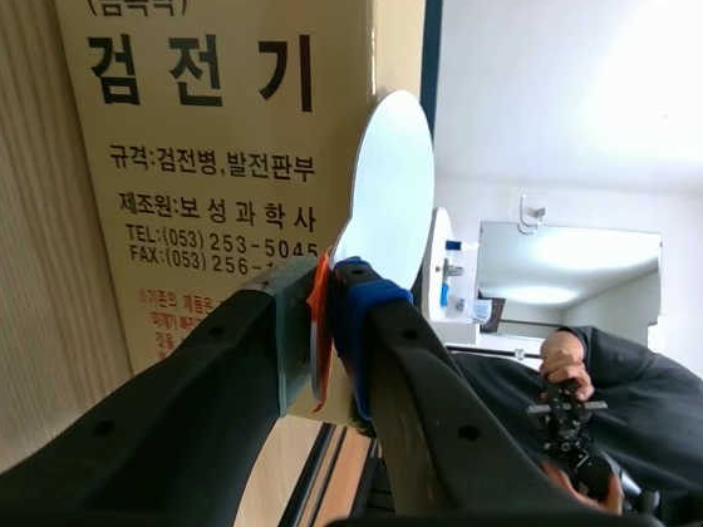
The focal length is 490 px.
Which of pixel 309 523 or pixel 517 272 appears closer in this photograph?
pixel 309 523

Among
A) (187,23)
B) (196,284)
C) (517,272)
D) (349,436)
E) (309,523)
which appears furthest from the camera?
(517,272)

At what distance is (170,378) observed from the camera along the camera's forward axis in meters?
0.072

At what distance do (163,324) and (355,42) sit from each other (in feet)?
0.413

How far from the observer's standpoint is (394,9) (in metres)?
0.149

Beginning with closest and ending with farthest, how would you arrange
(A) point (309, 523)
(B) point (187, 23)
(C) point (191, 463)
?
(C) point (191, 463) → (B) point (187, 23) → (A) point (309, 523)

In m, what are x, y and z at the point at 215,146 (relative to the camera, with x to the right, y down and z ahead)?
(-0.042, -0.037, 0.155)

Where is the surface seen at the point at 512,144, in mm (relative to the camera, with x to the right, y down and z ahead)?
(820, -602, 2460)

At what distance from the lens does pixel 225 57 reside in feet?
0.470

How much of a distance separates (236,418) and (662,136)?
8.389 feet

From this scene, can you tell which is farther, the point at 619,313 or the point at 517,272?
the point at 517,272

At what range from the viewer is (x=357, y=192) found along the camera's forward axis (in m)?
0.141

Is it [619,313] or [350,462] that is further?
[619,313]

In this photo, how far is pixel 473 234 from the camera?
2.908m

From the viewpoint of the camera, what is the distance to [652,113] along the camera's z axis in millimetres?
1992

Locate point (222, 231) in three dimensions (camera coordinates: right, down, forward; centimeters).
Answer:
(-4.3, -1.1, 16.7)

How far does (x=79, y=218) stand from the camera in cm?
17.7

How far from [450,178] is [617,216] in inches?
38.35

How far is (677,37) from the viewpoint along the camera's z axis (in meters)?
1.573

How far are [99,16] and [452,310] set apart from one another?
2.776 metres

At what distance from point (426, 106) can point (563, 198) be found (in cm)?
241.5

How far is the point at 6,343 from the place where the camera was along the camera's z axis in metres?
0.154

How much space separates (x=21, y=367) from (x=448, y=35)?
190.1cm
